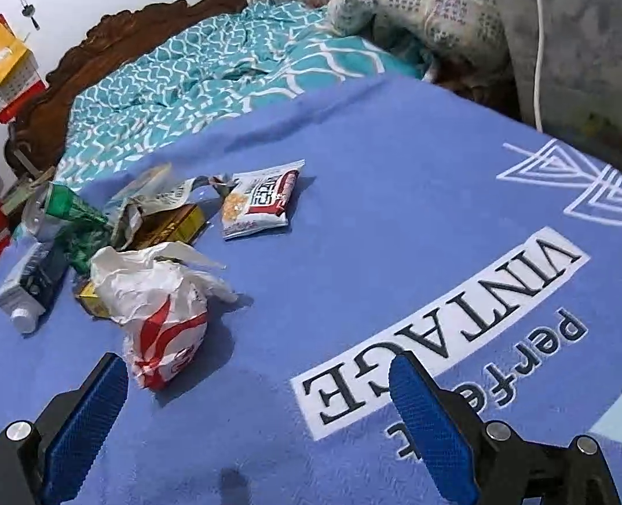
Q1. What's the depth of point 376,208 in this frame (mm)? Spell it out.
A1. Two hundred forty-nine millimetres.

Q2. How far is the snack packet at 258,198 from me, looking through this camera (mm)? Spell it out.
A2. Two hundred seventy-nine millimetres.

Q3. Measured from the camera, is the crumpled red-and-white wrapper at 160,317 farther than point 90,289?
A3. No.

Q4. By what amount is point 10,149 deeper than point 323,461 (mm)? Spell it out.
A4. One thousand three hundred ninety-seven millimetres.

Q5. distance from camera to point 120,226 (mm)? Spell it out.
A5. Two hundred fifty-eight millimetres.

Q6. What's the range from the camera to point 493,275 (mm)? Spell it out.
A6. One hundred seventy-one millimetres.

